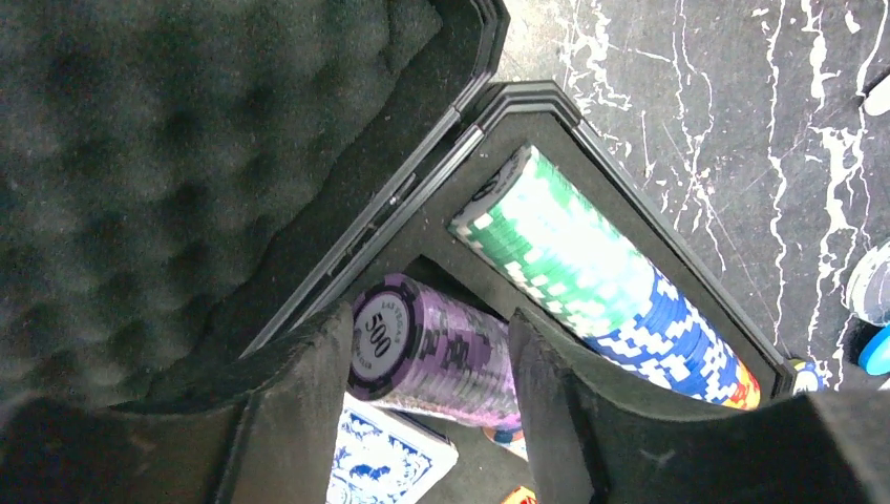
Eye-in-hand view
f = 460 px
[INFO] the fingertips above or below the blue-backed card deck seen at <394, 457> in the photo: Above.
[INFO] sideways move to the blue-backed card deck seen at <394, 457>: Left by 1.4 centimeters.
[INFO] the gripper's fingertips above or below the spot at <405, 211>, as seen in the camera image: Below.
